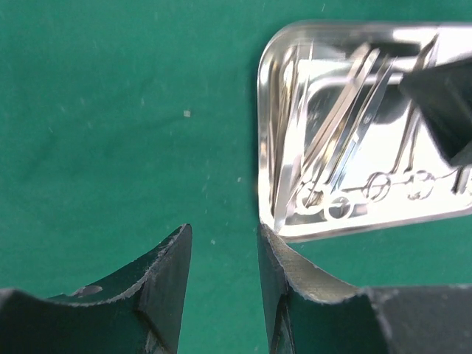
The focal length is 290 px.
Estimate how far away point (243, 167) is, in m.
0.220
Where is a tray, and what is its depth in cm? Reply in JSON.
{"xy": [307, 62], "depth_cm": 20.4}
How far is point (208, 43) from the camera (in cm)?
18.8
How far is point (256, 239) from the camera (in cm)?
24.2
